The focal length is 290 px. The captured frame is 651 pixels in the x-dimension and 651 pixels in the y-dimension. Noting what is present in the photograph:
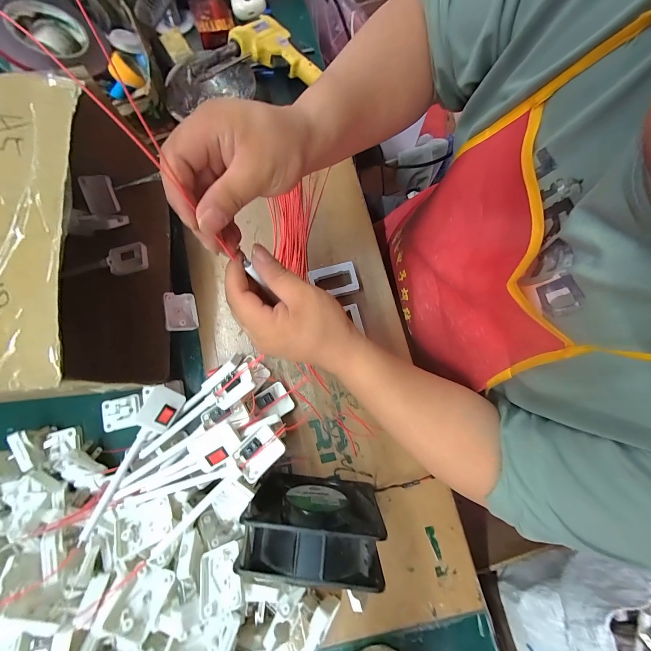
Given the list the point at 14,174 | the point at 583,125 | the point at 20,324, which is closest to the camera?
the point at 583,125

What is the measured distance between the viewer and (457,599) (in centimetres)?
31.1

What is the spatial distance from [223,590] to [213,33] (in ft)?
2.281

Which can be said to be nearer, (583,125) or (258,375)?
(583,125)

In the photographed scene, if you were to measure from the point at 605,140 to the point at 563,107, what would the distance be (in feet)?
0.132

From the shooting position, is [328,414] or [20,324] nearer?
[20,324]

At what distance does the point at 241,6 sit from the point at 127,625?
78.4 cm

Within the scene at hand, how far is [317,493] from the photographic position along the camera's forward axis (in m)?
0.293

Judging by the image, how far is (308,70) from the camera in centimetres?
42.1

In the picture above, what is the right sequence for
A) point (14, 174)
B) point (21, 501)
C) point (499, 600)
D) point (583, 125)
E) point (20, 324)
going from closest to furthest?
point (583, 125) → point (20, 324) → point (14, 174) → point (21, 501) → point (499, 600)

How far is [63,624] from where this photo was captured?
10.10 inches

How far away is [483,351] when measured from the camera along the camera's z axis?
0.281 m

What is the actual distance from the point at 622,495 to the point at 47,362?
41.0 centimetres

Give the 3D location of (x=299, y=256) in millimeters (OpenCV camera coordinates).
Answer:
(-35, -94, 388)

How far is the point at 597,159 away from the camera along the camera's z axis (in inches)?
7.12

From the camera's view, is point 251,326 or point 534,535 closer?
point 251,326

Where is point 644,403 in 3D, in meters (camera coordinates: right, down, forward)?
(0.191, 0.046, 0.171)

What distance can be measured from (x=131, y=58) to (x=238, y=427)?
536mm

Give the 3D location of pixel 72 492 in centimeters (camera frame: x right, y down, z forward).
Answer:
(-28.8, 19.0, 32.6)

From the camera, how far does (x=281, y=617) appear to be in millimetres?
275

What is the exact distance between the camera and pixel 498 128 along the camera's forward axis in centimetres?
24.0

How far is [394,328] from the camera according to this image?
363 mm

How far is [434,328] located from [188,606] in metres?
0.362
